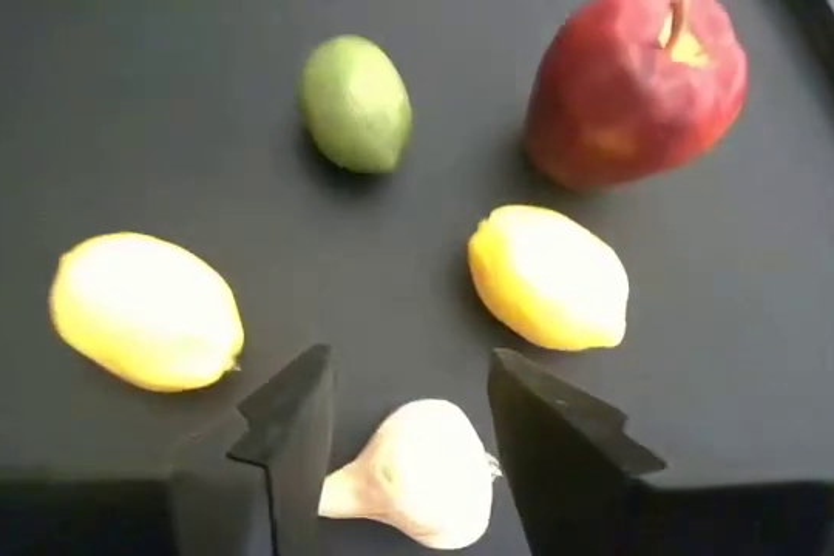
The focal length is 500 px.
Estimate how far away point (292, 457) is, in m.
0.07
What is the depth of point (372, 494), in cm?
16.6
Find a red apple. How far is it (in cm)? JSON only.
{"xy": [633, 90], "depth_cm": 18.2}
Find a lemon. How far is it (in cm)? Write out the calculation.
Location: (550, 278)
Endpoints: (476, 231), (625, 330)
Apparent size = √((625 − 476)² + (330 − 231)²) = 179 px
Real size ≈ 6.8 cm
Distance = focal length × real size ÷ apparent size = 500 × 6.8 ÷ 179 = 19.0 cm
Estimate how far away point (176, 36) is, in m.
0.25
